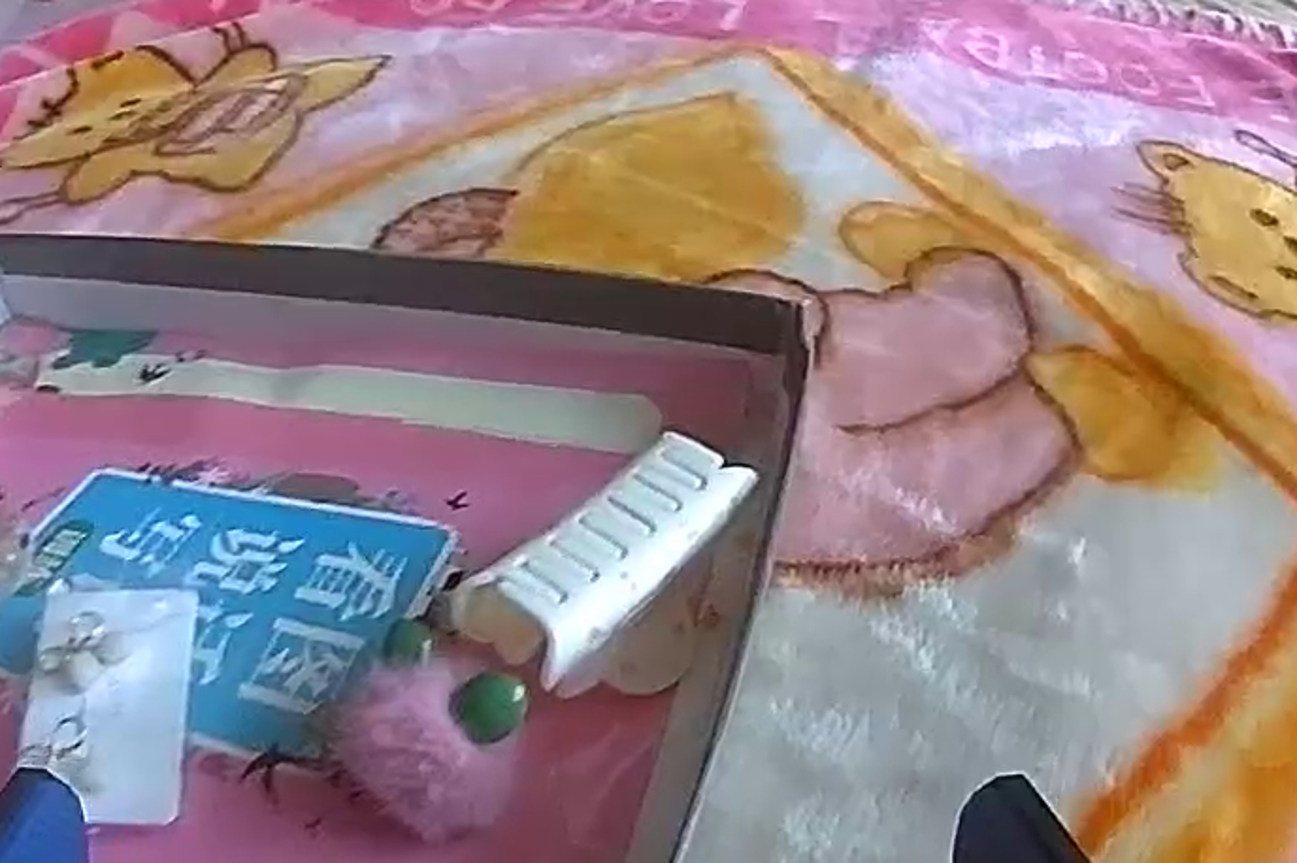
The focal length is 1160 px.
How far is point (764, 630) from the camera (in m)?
0.280
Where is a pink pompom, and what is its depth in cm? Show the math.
Location: (398, 739)
Opposite edges: (377, 666), (474, 829)
Span in the image = sqrt((474 - 377)^2 + (829 - 666)^2) = 190 px
Actual span ≈ 3.9 cm
Distance from the camera = focal length * actual span / span in the image = 1160 * 3.9 / 190 = 23.8 cm
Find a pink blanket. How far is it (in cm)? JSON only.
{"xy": [1267, 468], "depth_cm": 29.6}
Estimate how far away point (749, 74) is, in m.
0.547
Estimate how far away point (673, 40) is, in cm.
58.8
